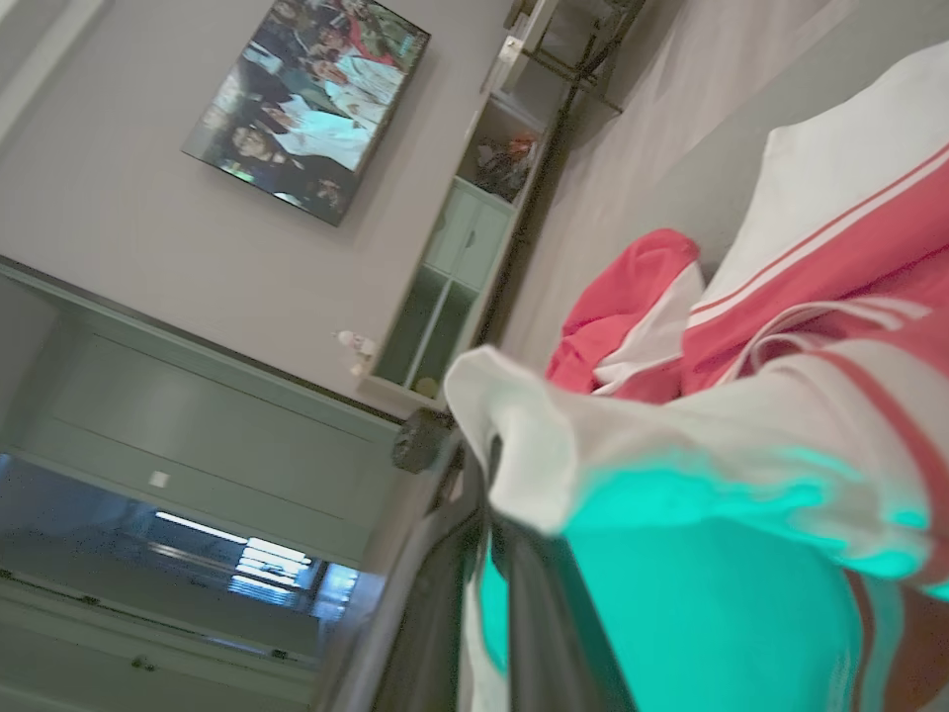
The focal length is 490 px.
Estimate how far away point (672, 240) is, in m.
0.300
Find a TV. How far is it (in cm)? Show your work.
Location: (297, 117)
Opposite edges: (238, 56), (386, 129)
Size in pixels = √((386 - 238)² + (129 - 56)²) = 165 px
Actual size ≈ 74.0 cm
Depth = focal length × actual size / size in pixels = 490 × 74.0 / 165 = 219.8 cm
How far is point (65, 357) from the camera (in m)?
2.470
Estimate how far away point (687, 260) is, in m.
0.285
